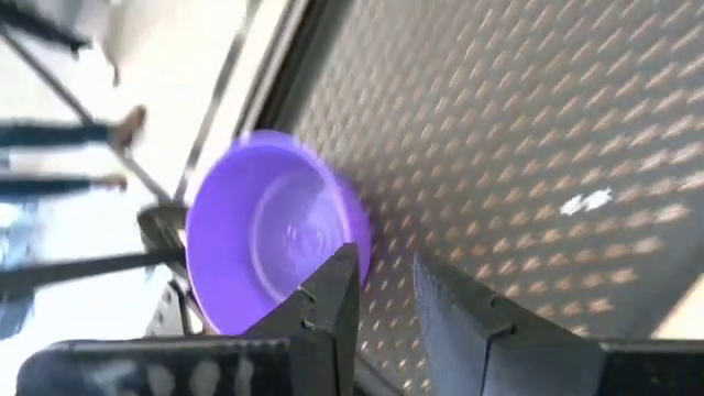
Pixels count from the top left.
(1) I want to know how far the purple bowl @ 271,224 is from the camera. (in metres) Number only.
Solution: 0.250
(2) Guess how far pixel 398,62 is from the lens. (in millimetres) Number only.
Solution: 206
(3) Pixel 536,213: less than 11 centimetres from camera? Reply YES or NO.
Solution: NO.
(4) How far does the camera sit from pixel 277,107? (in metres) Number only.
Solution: 0.244
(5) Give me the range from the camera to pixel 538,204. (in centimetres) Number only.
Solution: 17.0
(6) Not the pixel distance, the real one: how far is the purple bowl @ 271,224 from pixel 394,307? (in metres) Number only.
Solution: 0.102
